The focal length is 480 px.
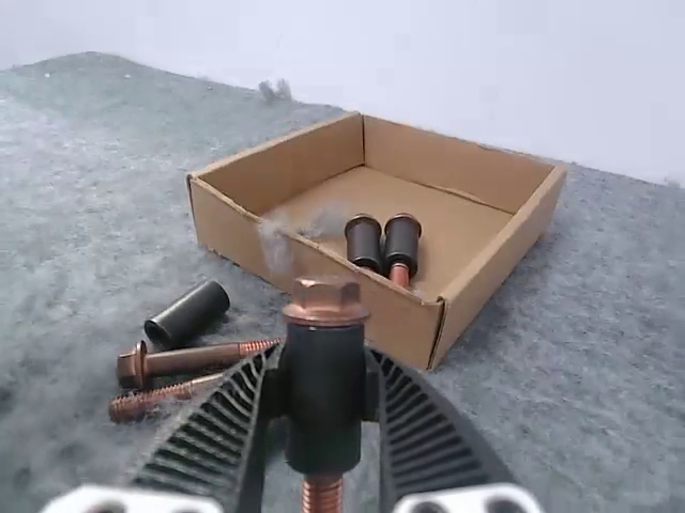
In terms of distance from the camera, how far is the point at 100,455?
162 mm

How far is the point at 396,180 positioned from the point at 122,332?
203 mm

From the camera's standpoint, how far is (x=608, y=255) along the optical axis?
27.1cm

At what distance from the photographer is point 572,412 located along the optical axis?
18.4cm

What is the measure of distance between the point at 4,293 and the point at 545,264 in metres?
0.269

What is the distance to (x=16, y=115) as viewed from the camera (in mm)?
410

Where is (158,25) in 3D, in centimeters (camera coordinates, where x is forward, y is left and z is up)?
(52.1, 20.9, 25.0)

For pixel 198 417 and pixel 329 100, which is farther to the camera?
pixel 329 100

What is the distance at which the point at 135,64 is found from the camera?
21.69 inches

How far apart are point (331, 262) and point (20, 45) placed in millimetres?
703

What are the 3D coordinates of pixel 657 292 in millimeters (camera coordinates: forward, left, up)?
(247, -155, -18)

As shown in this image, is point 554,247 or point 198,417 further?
point 554,247

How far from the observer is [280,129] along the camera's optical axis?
1.345ft

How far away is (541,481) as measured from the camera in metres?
0.162

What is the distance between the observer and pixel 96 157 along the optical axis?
0.349 m

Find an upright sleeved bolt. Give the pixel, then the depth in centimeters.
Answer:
(321, 390), 11.3 centimeters

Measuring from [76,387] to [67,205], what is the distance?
151mm
